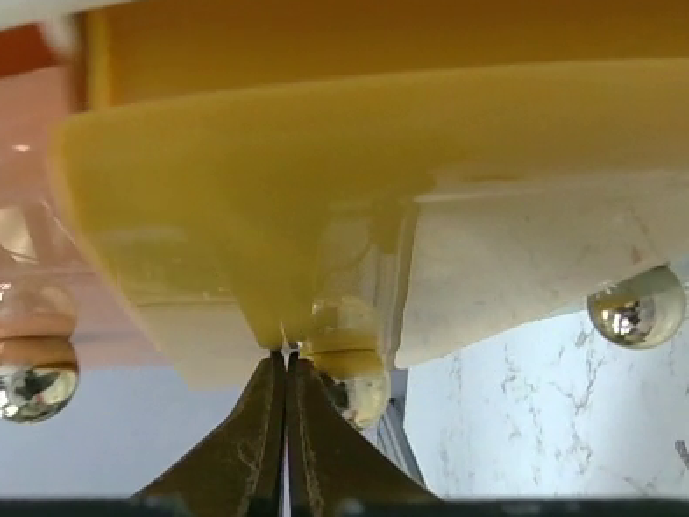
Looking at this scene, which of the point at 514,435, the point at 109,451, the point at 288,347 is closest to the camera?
the point at 288,347

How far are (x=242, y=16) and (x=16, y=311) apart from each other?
0.291 feet

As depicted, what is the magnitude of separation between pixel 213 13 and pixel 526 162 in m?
0.036

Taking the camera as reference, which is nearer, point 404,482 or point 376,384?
point 404,482

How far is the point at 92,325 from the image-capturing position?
145 millimetres

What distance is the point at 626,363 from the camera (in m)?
0.286

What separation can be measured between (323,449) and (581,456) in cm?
27.2

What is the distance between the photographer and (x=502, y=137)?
0.071 m

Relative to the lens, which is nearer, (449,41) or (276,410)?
(449,41)

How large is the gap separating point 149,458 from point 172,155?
0.669 meters

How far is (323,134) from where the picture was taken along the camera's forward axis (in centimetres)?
6.7

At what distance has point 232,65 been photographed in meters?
0.067

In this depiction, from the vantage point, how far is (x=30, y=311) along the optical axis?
0.130 metres

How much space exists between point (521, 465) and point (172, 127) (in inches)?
14.73

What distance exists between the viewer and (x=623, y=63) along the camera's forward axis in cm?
6.8

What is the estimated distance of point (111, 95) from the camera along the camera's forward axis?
0.067 m

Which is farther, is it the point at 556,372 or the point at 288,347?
the point at 556,372

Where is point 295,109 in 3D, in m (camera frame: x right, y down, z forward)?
(-0.005, -0.014, 0.066)

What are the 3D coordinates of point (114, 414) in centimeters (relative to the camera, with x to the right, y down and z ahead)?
(-22.1, 15.0, 64.2)

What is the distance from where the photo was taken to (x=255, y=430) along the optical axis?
9.8cm

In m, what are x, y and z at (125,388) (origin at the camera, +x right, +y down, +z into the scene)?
(-0.207, 0.122, 0.631)

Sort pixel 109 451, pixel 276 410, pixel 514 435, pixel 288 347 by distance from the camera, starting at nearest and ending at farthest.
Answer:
pixel 276 410 → pixel 288 347 → pixel 514 435 → pixel 109 451

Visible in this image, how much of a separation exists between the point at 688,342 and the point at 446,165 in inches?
8.31
